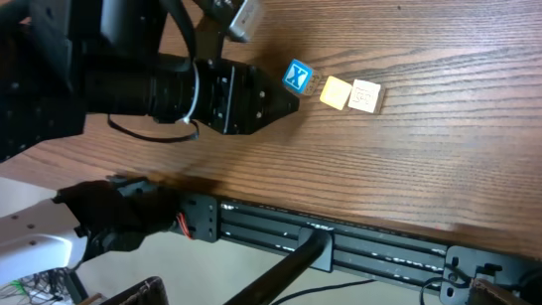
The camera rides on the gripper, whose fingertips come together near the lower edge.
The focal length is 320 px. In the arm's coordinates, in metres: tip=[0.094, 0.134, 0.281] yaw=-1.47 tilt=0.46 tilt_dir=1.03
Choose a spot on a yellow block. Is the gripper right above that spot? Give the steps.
Yellow block: at (334, 97)
Spot straight below the gripper: (413, 171)
Gap right in the image: about -0.086 m
Gap up in the image: about 0.081 m
Image right, in the arm's axes = (cos(yaw), sin(yaw)) = (cos(-1.47), sin(-1.47)) = (0.101, -0.995)
Image up, in the arm's axes = (-sin(yaw), cos(yaw)) = (0.995, 0.101)
Move = gap right * image right + gap up * image up = -0.086 * (0.101, -0.995) + 0.081 * (0.995, 0.101) = (0.072, 0.094) m
New position = tip + move = (0.094, 0.134) + (0.072, 0.094) = (0.166, 0.228) m
Length of the move = sqrt(0.072^2 + 0.094^2) = 0.118 m
Lined up (within 0.02 m)? 0.118 >= 0.02, so no
